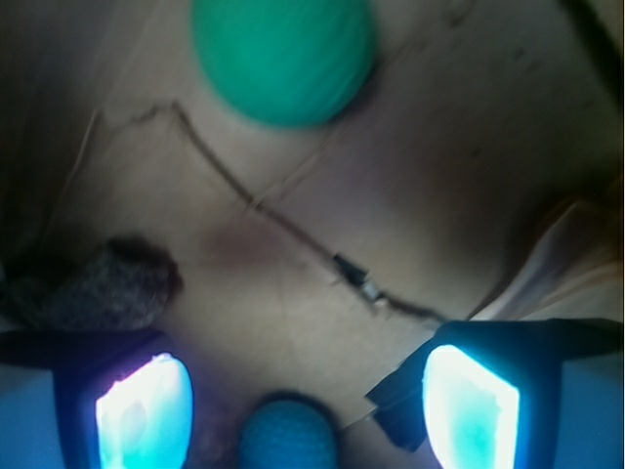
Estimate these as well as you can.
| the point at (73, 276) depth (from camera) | 4.0 in. |
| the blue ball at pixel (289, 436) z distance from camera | 5.0 in. |
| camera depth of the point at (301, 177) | 3.9 in. |
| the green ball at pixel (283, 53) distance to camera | 2.5 in. |
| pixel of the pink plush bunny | No pink plush bunny in view. |
